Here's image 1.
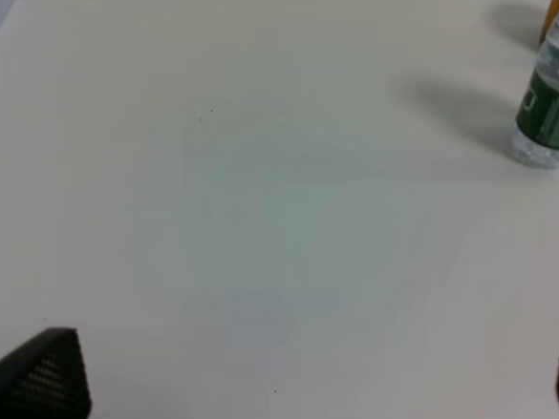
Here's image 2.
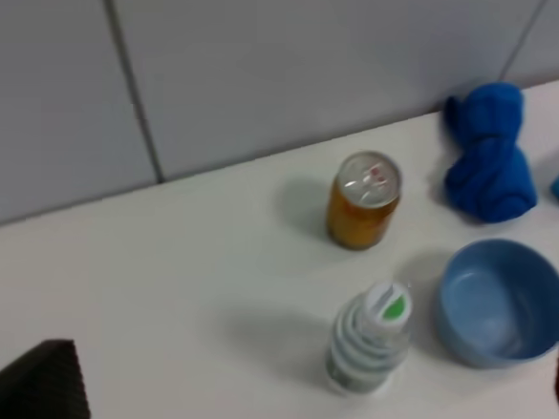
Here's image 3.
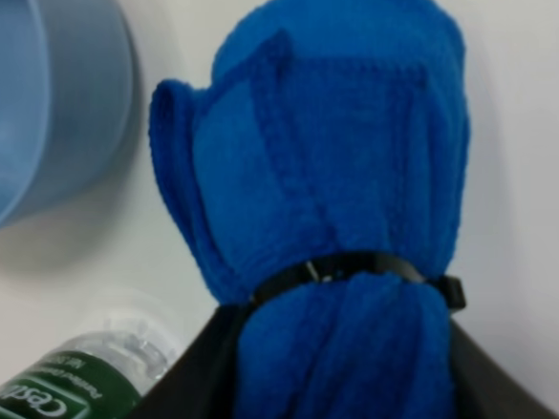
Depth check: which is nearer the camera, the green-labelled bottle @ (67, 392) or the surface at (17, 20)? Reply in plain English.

The nearer one is the green-labelled bottle @ (67, 392).

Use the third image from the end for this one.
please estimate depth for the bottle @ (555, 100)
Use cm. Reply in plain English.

I'd say 41.6 cm.

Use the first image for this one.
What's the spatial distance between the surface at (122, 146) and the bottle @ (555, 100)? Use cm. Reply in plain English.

I get 33.8 cm.

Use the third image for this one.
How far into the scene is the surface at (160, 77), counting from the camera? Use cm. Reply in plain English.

Looks like 19.9 cm.

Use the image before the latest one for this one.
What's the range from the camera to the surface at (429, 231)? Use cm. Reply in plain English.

It's 59.5 cm away.

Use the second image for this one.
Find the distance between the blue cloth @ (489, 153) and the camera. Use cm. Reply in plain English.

That's 58.5 cm.

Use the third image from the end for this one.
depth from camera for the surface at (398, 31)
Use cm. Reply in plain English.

The depth is 58.7 cm.

